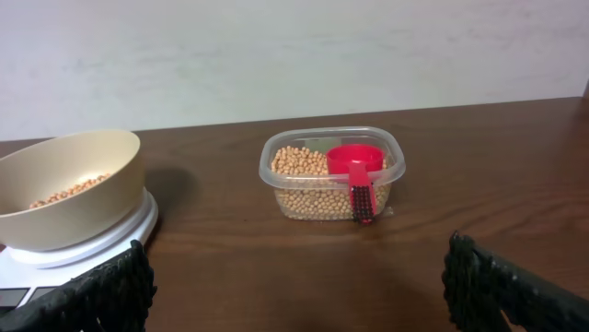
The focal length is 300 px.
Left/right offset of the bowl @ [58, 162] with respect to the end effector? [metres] Left: 0.295 meters
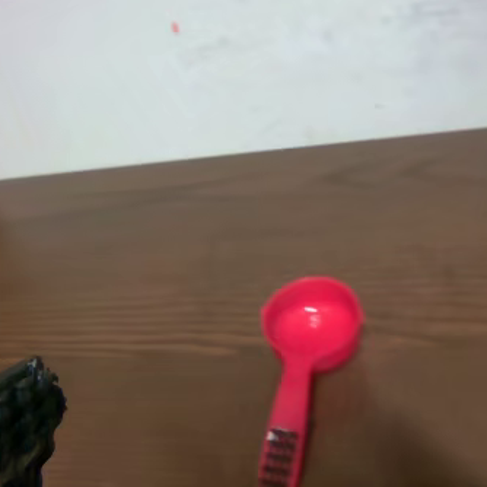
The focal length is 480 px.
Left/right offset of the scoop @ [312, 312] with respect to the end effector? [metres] Right: 0.019 meters
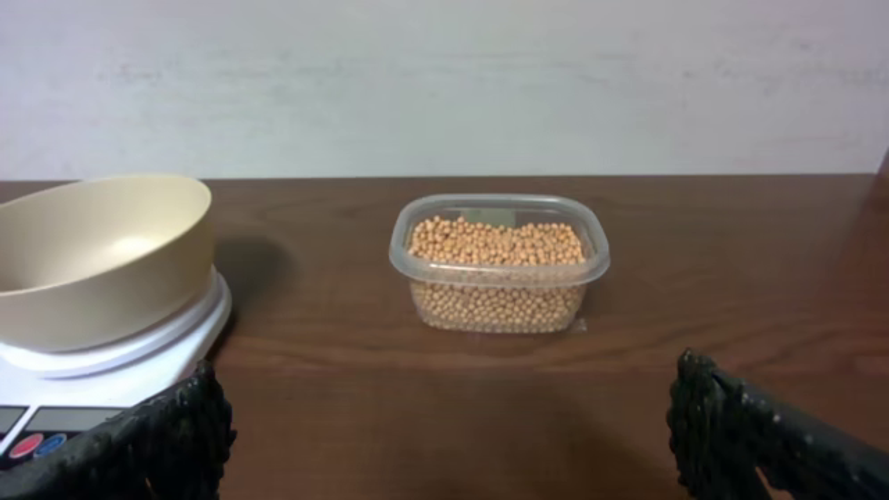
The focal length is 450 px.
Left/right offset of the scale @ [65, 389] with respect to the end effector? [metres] Left: 0.244 meters
